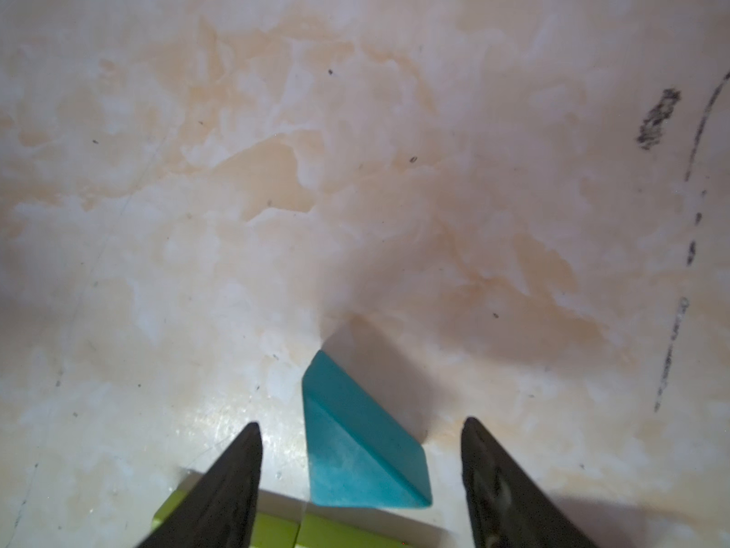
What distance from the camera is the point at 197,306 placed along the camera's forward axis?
0.427 feet

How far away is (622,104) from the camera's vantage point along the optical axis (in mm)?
113

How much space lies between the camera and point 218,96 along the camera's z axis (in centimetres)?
12.1

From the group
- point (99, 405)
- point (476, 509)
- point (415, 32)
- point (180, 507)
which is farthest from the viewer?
point (99, 405)

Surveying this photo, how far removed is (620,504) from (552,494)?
2.6 cm

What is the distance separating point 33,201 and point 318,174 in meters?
0.128

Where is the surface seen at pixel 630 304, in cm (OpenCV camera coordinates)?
(10.1, 1.1, 12.0)

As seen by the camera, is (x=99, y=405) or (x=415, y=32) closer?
(x=415, y=32)

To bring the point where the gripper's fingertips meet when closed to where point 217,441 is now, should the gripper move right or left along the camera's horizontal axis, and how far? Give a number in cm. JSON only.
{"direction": "left", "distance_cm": 6.4}

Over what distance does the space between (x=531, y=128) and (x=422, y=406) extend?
0.109 m

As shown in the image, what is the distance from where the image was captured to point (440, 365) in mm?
127

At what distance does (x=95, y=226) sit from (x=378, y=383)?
13.8 centimetres

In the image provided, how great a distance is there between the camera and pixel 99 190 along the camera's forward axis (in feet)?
0.418

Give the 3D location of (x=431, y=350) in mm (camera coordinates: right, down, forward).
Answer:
(27, 29, 126)

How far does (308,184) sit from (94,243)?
0.099 metres

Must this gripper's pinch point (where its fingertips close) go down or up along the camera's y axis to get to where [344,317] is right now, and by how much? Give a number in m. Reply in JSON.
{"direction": "up", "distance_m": 0.033}

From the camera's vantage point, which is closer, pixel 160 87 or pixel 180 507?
pixel 180 507

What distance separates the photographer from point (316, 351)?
0.424ft

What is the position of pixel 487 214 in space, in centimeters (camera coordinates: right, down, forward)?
(4.7, -2.1, 12.0)

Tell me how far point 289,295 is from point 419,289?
0.175 ft

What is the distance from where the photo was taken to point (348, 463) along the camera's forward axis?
0.102m

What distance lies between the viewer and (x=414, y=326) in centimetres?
12.6

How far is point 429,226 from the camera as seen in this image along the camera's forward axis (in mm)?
121

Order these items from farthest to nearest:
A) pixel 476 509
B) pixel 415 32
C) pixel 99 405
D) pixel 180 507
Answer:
1. pixel 99 405
2. pixel 415 32
3. pixel 476 509
4. pixel 180 507

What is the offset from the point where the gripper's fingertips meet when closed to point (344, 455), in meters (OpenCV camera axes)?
(-0.004, 0.006, 0.006)

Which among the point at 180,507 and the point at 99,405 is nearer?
the point at 180,507

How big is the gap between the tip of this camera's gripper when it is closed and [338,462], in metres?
0.012
